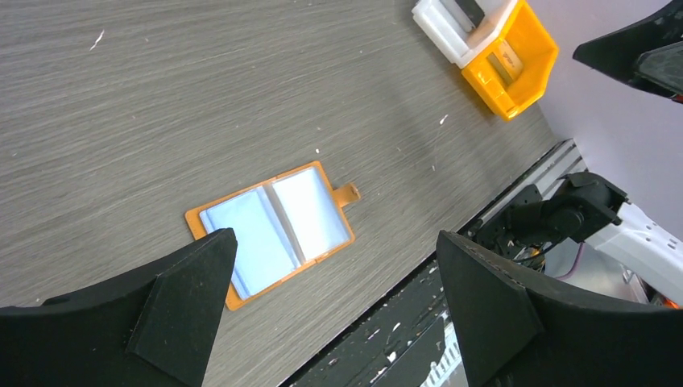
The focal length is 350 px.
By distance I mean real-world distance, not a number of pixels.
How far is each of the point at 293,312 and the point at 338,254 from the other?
82 mm

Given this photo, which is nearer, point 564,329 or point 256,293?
point 564,329

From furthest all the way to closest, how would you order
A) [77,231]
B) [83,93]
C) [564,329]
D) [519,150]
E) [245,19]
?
[519,150] > [245,19] > [83,93] > [77,231] > [564,329]

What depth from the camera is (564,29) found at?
25.51 inches

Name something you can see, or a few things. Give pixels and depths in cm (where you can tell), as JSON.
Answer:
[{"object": "orange bin", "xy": [515, 60], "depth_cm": 64.5}, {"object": "white bin", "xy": [460, 25]}]

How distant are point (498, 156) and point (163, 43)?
517 millimetres

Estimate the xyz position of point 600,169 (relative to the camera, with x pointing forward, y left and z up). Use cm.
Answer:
(71.9, -54.0, 5.2)

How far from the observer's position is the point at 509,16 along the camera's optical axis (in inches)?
21.92

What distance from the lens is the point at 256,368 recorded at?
1.087 ft

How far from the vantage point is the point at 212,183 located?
349 mm

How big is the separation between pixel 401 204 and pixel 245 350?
0.840 feet

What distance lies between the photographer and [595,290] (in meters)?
0.65

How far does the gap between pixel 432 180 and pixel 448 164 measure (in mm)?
45

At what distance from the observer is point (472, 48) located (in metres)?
0.55

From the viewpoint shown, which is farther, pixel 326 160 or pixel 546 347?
pixel 326 160

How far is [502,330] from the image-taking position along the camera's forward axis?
0.09 m

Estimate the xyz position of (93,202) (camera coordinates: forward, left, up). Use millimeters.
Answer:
(296, 213, -7)

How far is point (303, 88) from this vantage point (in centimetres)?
42.8
